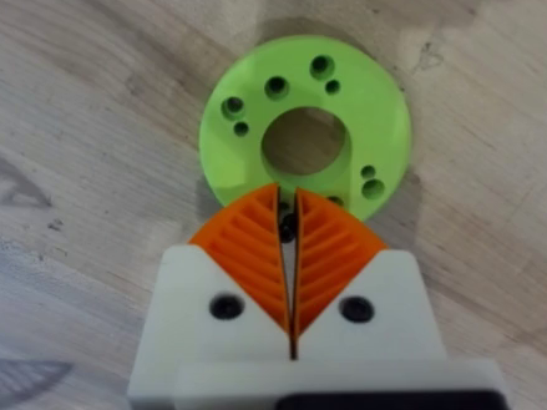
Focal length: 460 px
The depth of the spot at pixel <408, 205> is 0.225 meters.
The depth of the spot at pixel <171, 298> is 0.140 meters.
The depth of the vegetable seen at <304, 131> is 0.206 meters.
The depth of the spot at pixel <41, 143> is 0.207 meters.
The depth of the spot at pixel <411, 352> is 0.119 meters.
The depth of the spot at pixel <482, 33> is 0.190 meters.
